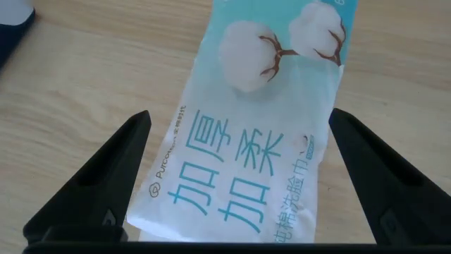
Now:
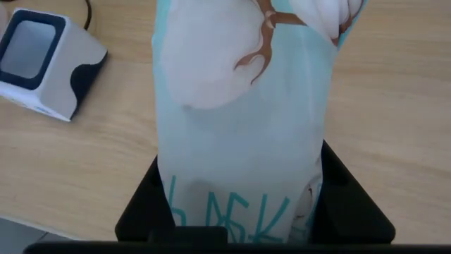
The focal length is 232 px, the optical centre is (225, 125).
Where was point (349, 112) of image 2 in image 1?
hidden
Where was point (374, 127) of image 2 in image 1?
hidden
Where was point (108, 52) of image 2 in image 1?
[35, 11]
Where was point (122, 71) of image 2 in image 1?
[55, 39]
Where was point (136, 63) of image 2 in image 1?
[74, 31]
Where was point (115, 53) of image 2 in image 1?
[47, 14]
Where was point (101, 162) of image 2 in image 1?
[14, 155]
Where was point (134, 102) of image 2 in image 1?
[66, 81]
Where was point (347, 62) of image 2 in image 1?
hidden
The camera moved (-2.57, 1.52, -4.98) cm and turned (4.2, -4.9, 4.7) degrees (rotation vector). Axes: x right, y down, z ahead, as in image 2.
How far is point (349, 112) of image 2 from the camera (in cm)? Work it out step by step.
Same point in image 1: hidden, so can't triangulate
Depth ~ 25.9 cm
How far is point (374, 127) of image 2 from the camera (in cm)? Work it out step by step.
Same point in image 1: hidden, so can't triangulate
Depth ~ 25.0 cm
